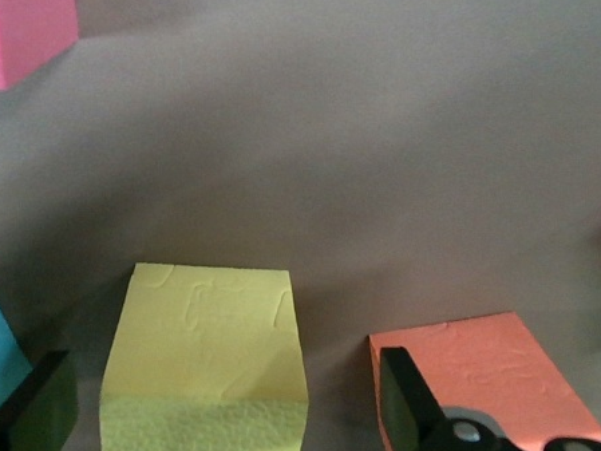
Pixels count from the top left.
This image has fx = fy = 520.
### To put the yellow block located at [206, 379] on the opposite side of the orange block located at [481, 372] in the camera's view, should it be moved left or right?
right

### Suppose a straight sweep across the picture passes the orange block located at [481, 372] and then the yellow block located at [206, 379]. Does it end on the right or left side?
left

